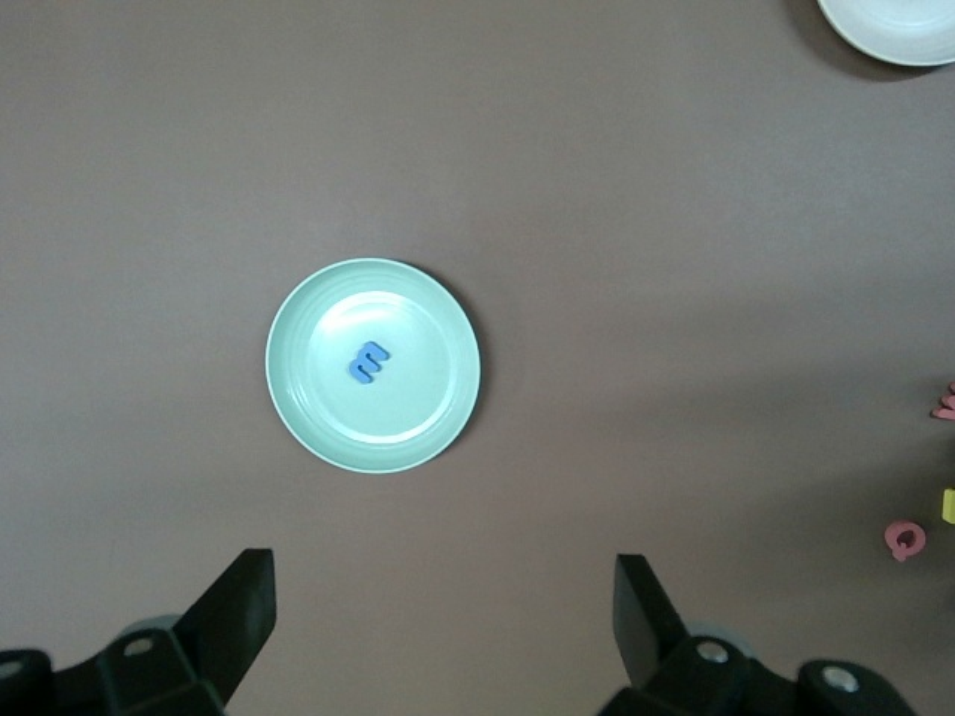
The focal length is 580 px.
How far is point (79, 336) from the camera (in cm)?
56.9
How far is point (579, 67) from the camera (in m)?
0.51
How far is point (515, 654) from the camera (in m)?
0.59
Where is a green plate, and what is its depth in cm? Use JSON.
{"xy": [426, 410], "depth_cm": 54.9}
